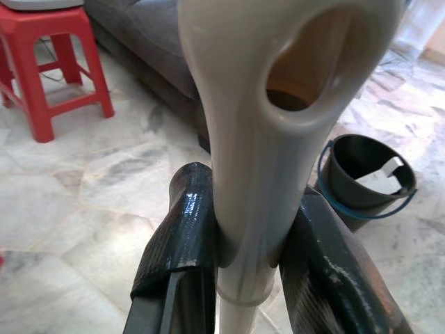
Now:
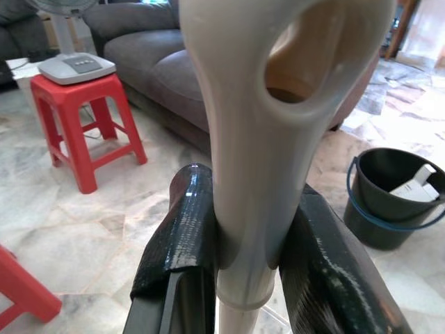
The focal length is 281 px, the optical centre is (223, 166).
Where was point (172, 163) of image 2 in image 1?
[141, 120]
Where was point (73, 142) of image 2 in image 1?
[26, 83]
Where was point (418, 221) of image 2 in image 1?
[378, 211]
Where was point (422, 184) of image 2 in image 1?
[388, 176]
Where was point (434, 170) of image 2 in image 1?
[401, 164]
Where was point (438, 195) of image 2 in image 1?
[400, 188]
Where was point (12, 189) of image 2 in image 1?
out of view
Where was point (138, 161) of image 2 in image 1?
[103, 114]
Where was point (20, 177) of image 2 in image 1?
out of view
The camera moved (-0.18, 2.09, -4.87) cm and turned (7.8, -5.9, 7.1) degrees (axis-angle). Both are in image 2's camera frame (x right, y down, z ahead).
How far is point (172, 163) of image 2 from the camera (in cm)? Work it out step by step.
Same point in image 1: (141, 120)
Lens distortion: small
Corrected for the turn = (141, 120) rotated by (-7.8, 5.9, -7.1) degrees = (170, 168)
Shift in y = 168 - 163 = 5 px, too small to triangulate
Depth ≈ 126.3 cm
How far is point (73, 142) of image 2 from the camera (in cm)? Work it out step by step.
Same point in image 1: (26, 83)
Lens distortion: small
Corrected for the turn = (26, 83) rotated by (-7.8, 5.9, -7.1) degrees = (65, 148)
Shift in x = 65 - 73 = -8 px, too small to triangulate
Depth ≈ 100.3 cm
